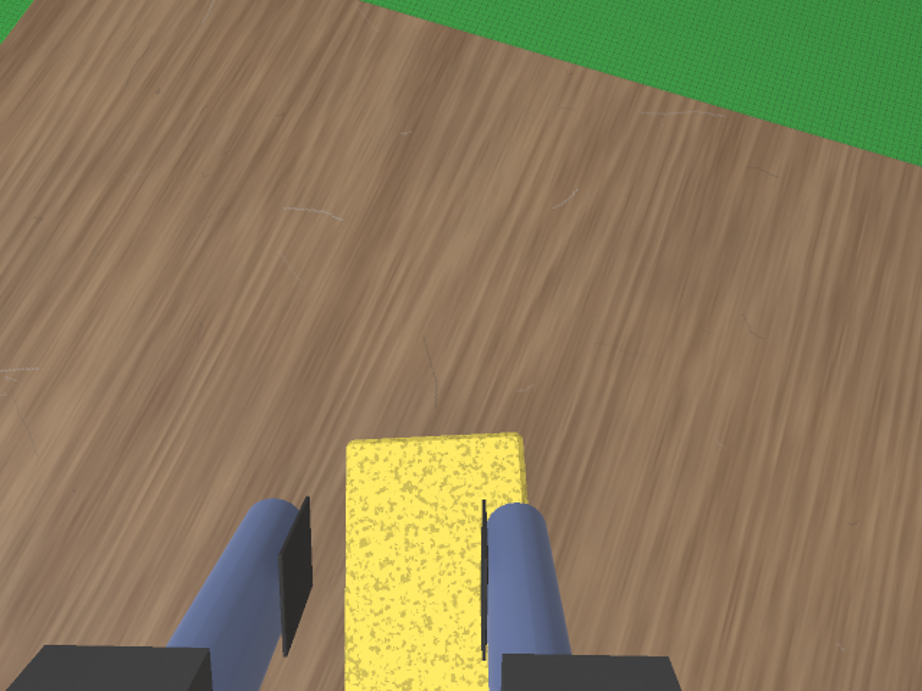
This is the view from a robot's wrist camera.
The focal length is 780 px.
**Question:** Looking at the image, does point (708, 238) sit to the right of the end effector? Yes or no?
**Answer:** Yes.

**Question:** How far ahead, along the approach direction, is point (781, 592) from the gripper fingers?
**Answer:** 8.1 cm.

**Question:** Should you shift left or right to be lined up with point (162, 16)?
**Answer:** Left.

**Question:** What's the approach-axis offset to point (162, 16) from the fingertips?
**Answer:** 22.8 cm.

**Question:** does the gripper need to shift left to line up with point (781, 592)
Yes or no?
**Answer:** No.

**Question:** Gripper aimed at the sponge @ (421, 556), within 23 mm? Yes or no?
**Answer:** No.

